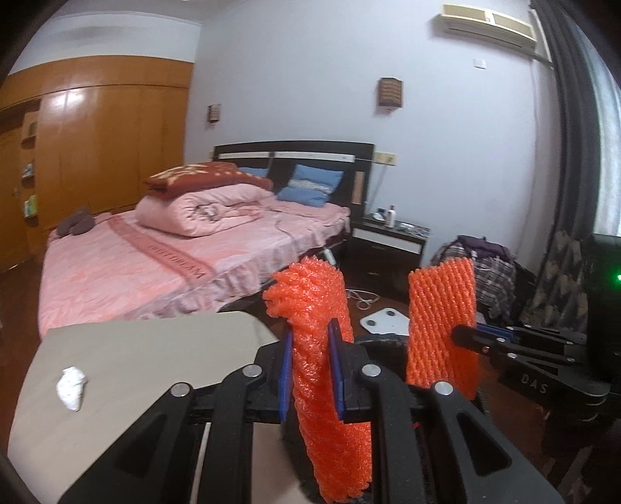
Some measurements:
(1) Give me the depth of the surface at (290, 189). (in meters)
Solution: about 1.773 meters
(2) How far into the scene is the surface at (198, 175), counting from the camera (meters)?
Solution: about 1.029 meters
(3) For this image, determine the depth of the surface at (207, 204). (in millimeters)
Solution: about 1102 millimeters
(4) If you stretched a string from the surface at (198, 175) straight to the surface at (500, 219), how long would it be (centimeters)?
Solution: about 195.1 centimeters
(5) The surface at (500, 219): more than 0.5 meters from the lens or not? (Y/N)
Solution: Y
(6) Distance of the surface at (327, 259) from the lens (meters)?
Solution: about 1.456 meters
